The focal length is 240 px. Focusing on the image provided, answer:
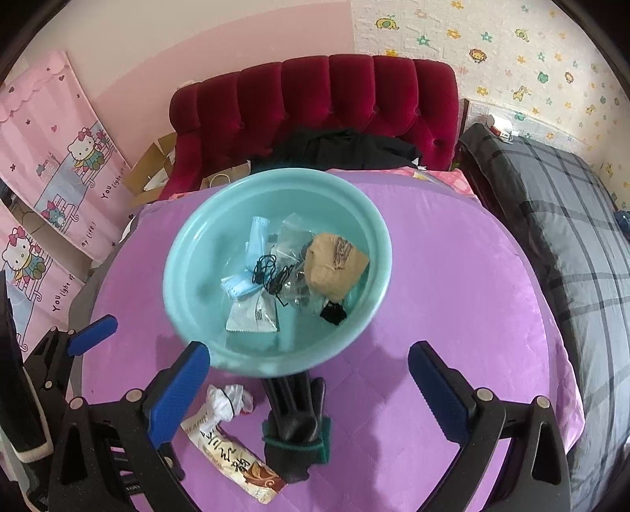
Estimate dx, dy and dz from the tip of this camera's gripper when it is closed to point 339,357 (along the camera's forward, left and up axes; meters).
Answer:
(0.154, -0.034, -0.067)

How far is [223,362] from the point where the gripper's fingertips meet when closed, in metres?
0.121

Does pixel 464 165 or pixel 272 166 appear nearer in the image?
pixel 272 166

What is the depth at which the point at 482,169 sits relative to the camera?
0.823 meters

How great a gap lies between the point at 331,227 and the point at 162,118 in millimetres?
1257

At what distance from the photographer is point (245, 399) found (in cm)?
25.7

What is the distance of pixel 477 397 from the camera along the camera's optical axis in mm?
63

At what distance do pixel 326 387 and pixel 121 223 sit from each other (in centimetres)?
146.7

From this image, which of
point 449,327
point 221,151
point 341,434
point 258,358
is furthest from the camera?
point 221,151

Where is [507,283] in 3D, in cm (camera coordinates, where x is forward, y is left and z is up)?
(27.5, -29.5, -1.5)

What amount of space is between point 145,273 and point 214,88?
0.846 meters

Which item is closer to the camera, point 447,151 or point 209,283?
point 209,283

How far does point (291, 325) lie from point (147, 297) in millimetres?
272

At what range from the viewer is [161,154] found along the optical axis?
107.7 cm

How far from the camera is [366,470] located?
209 mm

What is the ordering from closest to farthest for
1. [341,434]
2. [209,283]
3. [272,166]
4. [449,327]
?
[341,434] → [449,327] → [209,283] → [272,166]

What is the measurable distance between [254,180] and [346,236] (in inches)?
6.08

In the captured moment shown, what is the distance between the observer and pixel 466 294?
0.285 m

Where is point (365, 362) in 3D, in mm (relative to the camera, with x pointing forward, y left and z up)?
(275, -66, -107)

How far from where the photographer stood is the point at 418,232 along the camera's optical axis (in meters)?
0.347

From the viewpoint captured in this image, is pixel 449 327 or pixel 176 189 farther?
pixel 176 189

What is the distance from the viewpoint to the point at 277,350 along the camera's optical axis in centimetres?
29.2

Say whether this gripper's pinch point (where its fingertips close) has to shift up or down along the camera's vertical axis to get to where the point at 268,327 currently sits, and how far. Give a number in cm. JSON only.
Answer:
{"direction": "down", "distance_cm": 3.0}

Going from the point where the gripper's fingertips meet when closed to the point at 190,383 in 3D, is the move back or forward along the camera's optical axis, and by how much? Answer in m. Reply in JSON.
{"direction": "back", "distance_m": 0.043}

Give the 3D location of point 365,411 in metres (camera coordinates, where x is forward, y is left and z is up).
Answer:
(0.246, -0.064, -0.161)

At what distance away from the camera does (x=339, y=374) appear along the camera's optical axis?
27.3 centimetres

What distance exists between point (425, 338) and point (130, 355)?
458mm
